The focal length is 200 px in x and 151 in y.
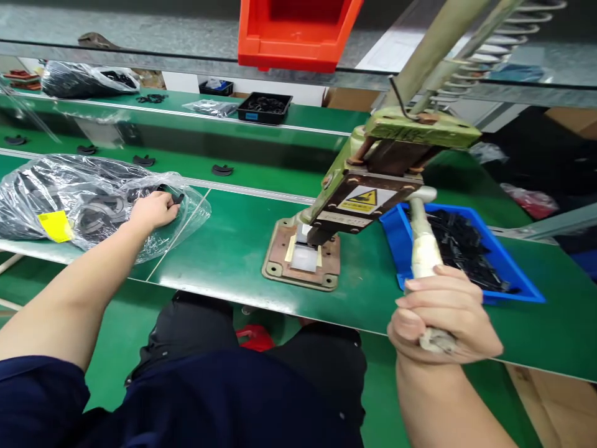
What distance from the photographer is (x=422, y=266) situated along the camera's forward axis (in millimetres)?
281

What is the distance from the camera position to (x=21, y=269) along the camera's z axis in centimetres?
76.5

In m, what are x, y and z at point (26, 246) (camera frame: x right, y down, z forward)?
(-0.685, 0.078, 0.344)

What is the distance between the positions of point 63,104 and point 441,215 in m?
1.95

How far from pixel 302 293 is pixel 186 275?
264 millimetres

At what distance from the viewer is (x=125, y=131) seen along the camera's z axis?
5.415 feet

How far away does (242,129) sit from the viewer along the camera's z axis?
1082 mm

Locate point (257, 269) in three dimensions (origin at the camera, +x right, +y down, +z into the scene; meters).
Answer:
(-0.096, 0.143, 0.462)

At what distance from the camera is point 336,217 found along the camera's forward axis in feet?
1.08

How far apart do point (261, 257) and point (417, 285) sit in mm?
319

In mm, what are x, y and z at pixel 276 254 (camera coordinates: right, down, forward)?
(-52, 93, 463)

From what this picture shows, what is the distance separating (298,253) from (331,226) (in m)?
0.14

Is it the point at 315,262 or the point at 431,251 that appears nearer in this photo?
the point at 431,251

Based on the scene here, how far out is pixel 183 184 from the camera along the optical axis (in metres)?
0.47

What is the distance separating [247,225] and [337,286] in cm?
29.7

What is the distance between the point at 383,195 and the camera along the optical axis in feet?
0.91

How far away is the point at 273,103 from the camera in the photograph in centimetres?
114.6

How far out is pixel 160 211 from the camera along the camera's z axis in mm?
387

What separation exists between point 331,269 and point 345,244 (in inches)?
6.16
